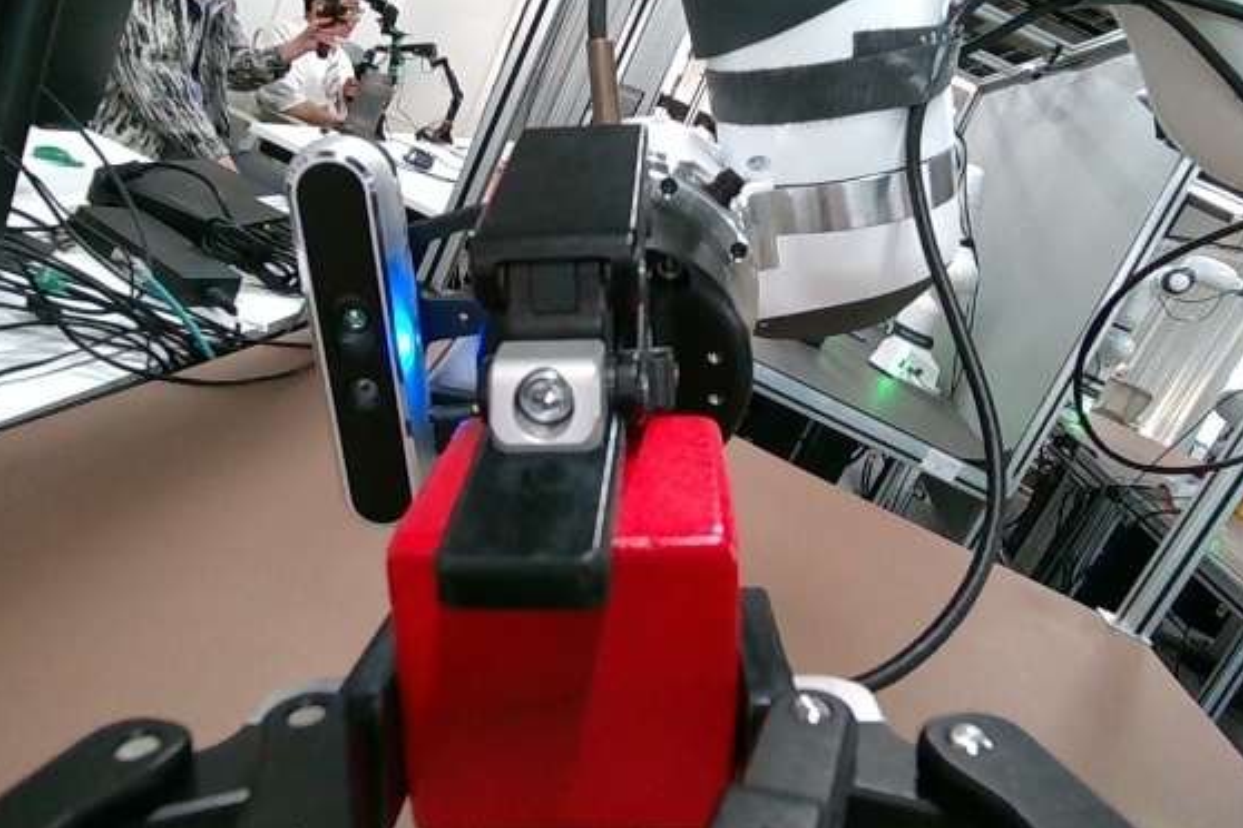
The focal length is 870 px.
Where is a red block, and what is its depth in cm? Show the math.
Position in the image: (551, 720)
Opposite edges: (395, 632), (738, 620)
Size in the image = sqrt((738 - 395)^2 + (632 - 620)^2) = 343 px
True size ≈ 4.6 cm
Distance from the camera = focal length * true size / size in the image = 870 * 4.6 / 343 = 11.7 cm
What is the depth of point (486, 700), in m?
0.117
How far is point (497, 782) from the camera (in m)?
0.120
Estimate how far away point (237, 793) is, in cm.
10.5
